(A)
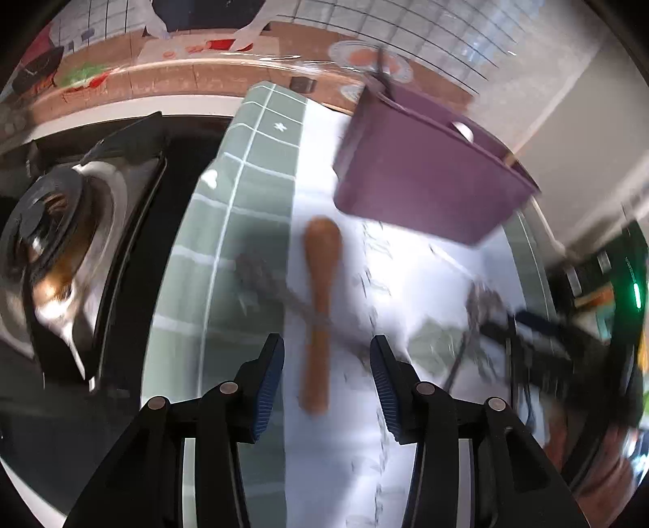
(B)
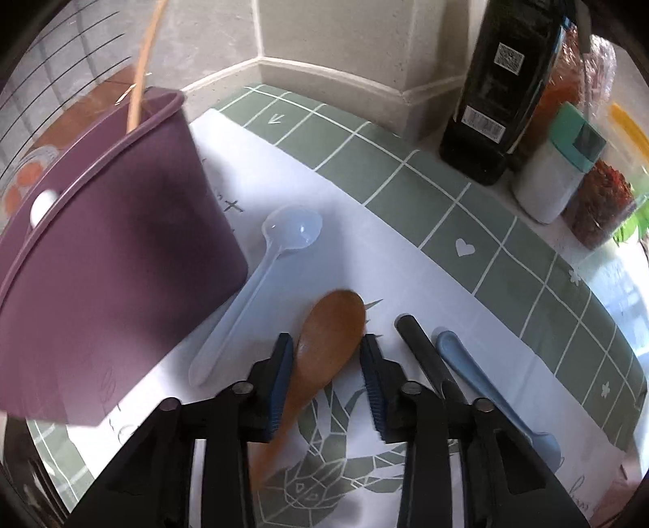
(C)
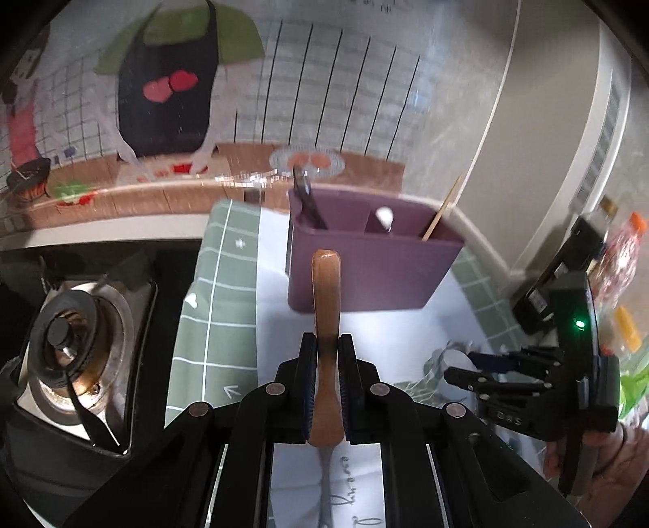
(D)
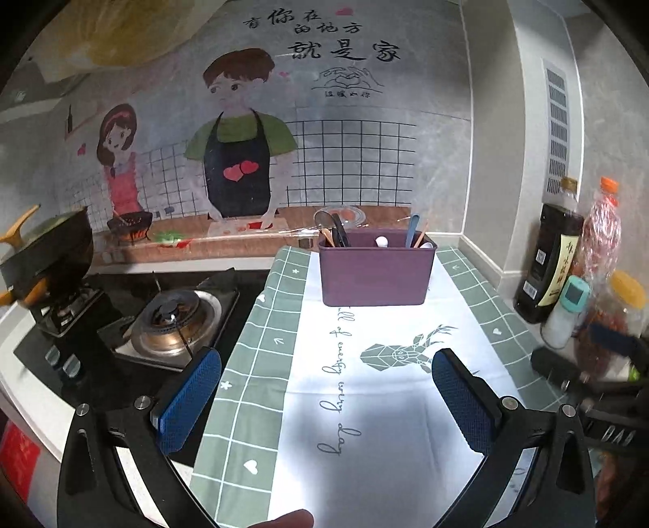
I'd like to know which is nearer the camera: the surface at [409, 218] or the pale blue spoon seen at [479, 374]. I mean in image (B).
the pale blue spoon seen at [479, 374]
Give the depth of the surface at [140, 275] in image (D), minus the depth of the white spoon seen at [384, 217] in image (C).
27.0 cm
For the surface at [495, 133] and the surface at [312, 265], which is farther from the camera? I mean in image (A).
the surface at [495, 133]
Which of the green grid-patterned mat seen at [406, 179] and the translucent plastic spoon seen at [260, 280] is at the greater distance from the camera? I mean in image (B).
the green grid-patterned mat
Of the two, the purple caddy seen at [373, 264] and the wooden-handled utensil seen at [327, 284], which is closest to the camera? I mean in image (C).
the wooden-handled utensil
